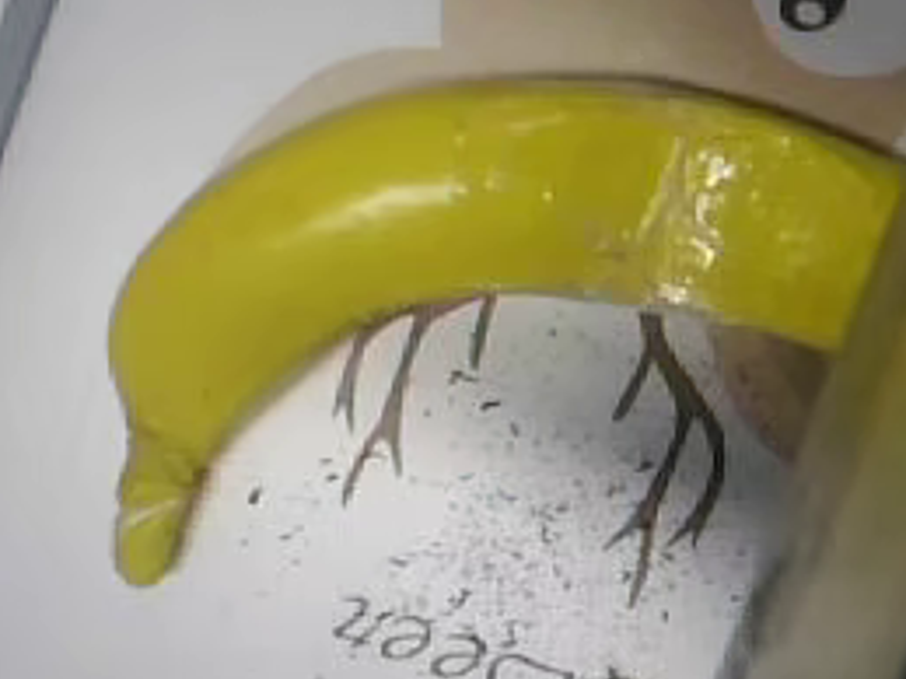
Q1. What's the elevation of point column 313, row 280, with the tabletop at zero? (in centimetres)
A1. 3.3 cm.

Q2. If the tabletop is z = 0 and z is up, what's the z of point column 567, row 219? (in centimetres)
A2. 3.3 cm.

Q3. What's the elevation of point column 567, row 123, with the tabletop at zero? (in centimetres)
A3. 3.4 cm.

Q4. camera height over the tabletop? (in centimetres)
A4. 30.0 cm.

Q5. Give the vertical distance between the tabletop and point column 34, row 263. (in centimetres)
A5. 0.0 cm.

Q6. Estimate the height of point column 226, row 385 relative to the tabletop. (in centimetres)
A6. 2.5 cm.

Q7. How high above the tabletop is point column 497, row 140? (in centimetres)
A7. 3.5 cm.

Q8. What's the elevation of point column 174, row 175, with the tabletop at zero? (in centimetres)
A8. 0.0 cm.

